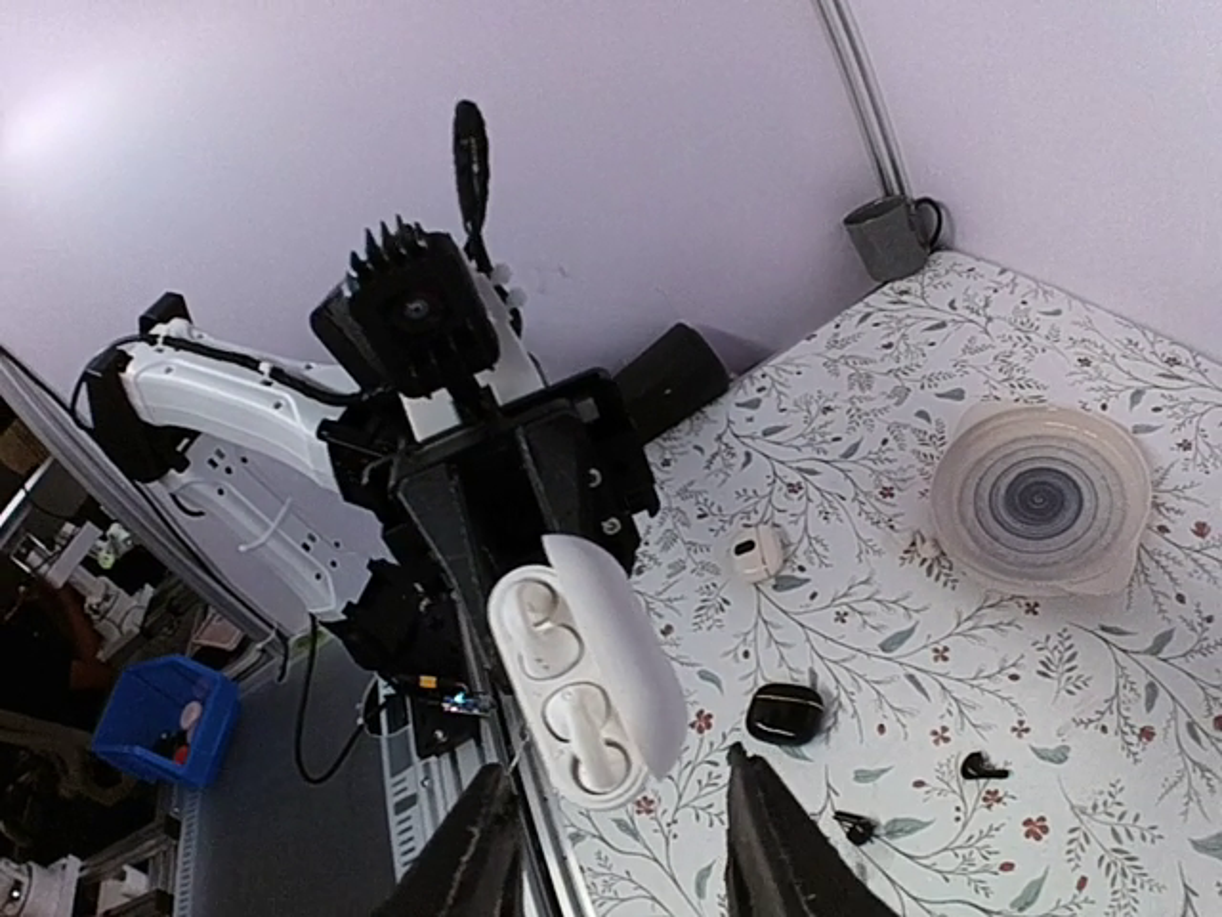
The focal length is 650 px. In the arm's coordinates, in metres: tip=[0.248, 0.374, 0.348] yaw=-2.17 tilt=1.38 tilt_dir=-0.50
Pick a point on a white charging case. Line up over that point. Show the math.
White charging case: pixel (621, 682)
Spot straight below the gripper: below the picture
Offset right in the picture ≈ -0.011 m
Offset up in the picture ≈ 0.035 m
Picture right, in the arm's axes = (cos(yaw), sin(yaw)) = (cos(-2.17), sin(-2.17)) = (-0.564, -0.826)
Picture up, in the arm's axes = (-sin(yaw), cos(yaw)) = (0.826, -0.564)
Move = offset right × picture right + offset up × picture up = -0.011 × (-0.564, -0.826) + 0.035 × (0.826, -0.564) = (0.035, -0.011) m
Goal = tip + move = (0.248, 0.374) + (0.035, -0.011) = (0.283, 0.363) m
Distance to move = √(0.035² + (-0.011)²) = 0.037 m
Lined up to begin with (within 0.02 m)? 0.037 ≥ 0.02, so no
